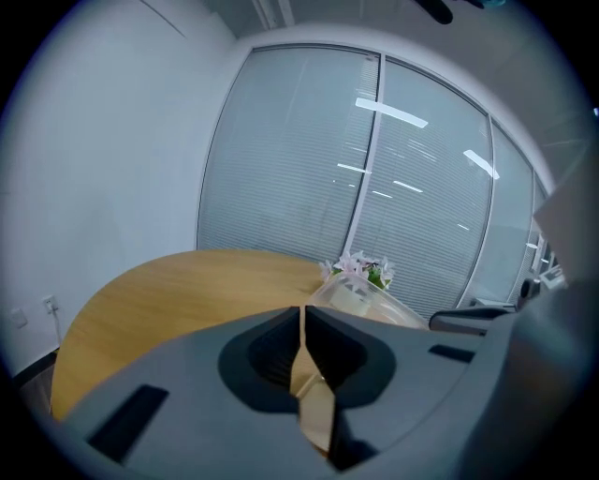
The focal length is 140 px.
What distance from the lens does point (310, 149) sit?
71.3 centimetres

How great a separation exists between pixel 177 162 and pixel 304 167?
2.672ft

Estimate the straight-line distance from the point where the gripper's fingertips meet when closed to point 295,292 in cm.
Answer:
36.4

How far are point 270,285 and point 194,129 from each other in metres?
1.083

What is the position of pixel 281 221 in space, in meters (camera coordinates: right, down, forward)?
(-0.115, -0.107, 0.817)

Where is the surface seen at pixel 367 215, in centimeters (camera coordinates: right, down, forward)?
(37.2, -13.9, 74.2)

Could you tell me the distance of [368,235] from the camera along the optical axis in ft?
2.501

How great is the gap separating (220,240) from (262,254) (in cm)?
40.8

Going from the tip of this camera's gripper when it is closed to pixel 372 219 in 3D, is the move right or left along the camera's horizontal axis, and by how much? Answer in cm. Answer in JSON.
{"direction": "right", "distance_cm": 39.2}

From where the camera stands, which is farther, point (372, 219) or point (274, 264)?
point (372, 219)

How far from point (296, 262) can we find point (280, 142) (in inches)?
27.02

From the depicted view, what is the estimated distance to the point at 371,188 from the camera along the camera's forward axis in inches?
27.95

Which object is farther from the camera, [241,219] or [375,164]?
[241,219]

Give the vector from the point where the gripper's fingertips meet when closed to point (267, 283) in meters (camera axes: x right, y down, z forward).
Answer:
(-0.123, 0.096, 0.354)

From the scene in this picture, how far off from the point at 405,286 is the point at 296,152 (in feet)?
3.528

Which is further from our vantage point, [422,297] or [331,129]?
[422,297]

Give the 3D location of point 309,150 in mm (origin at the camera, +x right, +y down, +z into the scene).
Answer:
(47, -503, 715)

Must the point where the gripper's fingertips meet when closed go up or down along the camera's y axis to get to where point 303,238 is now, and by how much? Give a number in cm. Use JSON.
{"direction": "up", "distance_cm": 6.1}

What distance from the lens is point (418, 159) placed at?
0.622 m

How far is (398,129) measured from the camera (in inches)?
23.83

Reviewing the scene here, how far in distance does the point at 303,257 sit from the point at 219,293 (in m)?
0.551

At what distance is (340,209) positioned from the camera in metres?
0.761

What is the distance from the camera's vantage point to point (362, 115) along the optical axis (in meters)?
0.626

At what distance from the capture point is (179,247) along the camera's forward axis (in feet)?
2.716

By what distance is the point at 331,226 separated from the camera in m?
0.785
